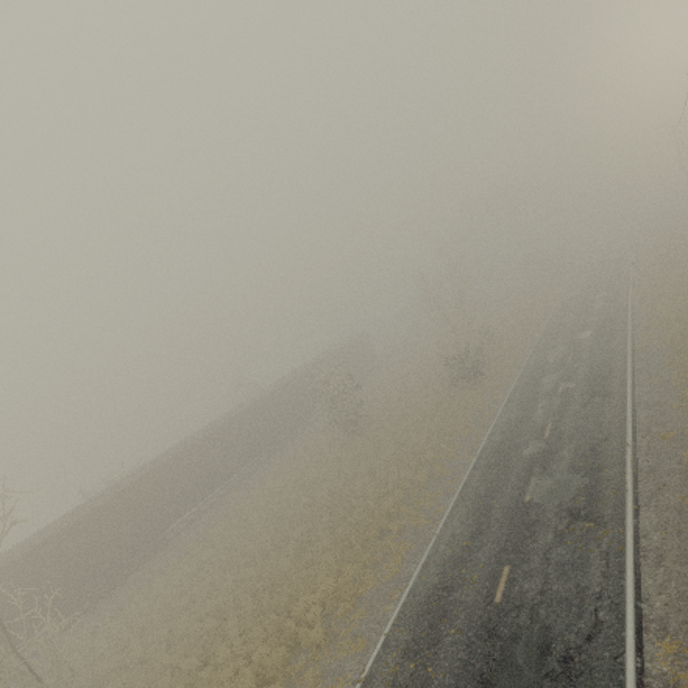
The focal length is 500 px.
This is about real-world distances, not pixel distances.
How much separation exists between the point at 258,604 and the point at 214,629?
1965 millimetres

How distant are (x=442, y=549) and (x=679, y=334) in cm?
1952

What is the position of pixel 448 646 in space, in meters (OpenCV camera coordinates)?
(2.91, 8.38, 13.14)

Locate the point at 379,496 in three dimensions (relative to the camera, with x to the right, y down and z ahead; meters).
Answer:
(1.96, 8.03, 25.51)

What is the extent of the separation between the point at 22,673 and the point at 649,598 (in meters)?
18.8

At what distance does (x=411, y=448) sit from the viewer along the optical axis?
29.4m

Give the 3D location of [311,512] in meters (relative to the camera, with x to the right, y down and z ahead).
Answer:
(-1.66, 9.26, 27.07)

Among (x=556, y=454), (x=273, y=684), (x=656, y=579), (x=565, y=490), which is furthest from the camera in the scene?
(x=556, y=454)

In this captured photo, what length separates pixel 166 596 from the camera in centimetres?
2562

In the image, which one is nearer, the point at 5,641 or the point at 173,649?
the point at 173,649

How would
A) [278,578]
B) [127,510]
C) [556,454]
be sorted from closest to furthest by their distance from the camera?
[556,454] → [278,578] → [127,510]

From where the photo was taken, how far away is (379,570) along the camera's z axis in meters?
18.8

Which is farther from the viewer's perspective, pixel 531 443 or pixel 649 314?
pixel 649 314

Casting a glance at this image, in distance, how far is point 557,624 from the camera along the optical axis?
39.4ft

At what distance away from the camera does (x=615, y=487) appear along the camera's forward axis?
16.3 metres

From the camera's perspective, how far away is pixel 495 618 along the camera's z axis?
1322 cm

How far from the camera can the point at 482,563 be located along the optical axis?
1576 centimetres

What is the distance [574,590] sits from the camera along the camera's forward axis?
1281cm

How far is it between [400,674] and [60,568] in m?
21.4

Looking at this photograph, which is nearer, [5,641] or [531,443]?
[531,443]
